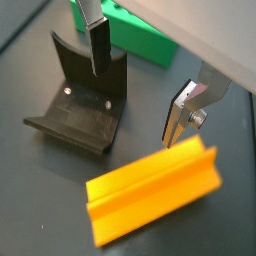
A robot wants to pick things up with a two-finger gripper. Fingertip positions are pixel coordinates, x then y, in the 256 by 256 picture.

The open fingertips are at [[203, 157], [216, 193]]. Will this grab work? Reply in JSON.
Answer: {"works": false, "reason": "off_balance"}

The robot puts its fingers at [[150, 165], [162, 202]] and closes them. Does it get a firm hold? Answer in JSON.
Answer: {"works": true}

